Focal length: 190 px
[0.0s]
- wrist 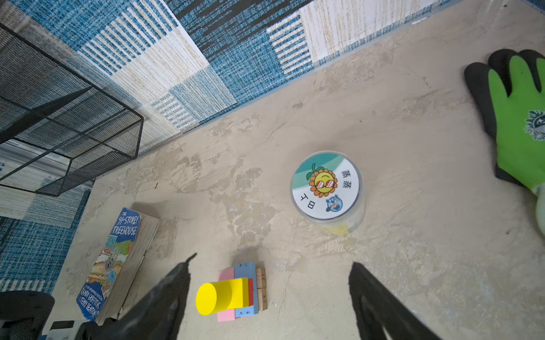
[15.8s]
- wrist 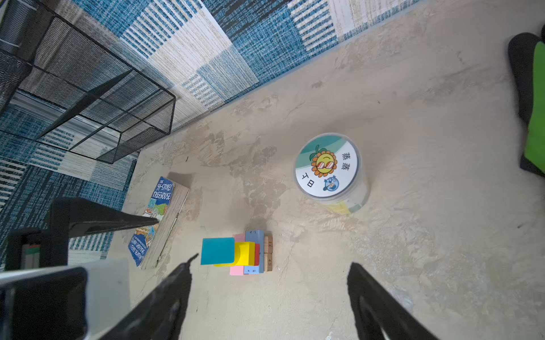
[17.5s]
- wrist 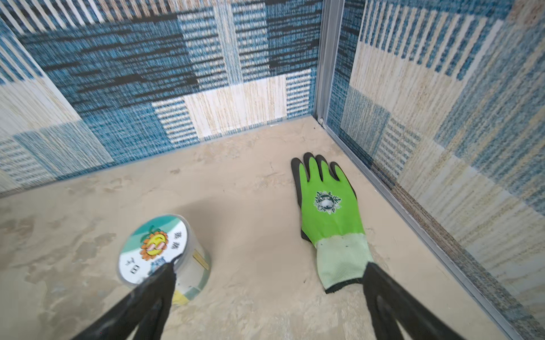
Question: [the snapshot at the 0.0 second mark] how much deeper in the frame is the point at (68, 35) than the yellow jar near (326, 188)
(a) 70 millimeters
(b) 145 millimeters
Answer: (b) 145 millimeters

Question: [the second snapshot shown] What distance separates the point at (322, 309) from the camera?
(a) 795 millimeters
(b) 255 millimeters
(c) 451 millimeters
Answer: (b) 255 millimeters

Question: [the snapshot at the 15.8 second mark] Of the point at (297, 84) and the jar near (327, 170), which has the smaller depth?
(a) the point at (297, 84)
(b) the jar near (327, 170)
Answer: (b) the jar near (327, 170)

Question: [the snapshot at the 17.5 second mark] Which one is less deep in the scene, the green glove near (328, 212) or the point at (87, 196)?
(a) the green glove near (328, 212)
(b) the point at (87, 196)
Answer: (a) the green glove near (328, 212)

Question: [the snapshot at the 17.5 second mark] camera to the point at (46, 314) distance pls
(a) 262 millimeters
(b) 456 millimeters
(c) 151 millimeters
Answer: (a) 262 millimeters

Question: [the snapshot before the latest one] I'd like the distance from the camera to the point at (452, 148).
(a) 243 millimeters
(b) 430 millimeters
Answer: (a) 243 millimeters

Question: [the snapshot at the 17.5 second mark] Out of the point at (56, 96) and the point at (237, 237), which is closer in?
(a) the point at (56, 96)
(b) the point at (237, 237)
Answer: (b) the point at (237, 237)

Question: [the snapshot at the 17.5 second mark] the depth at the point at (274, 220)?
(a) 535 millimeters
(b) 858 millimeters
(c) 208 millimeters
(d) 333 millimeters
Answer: (d) 333 millimeters

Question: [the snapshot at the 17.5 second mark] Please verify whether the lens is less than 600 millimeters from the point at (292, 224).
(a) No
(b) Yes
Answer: (b) Yes

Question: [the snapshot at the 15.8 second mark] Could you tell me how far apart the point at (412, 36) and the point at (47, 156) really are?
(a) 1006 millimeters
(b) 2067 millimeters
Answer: (a) 1006 millimeters

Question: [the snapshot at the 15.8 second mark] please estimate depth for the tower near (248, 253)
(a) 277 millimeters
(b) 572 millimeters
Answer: (a) 277 millimeters

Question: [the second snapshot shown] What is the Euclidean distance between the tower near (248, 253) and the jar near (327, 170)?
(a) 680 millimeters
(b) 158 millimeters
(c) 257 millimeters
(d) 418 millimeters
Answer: (b) 158 millimeters

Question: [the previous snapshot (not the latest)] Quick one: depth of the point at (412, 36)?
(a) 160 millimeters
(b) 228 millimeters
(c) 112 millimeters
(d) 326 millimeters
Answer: (d) 326 millimeters

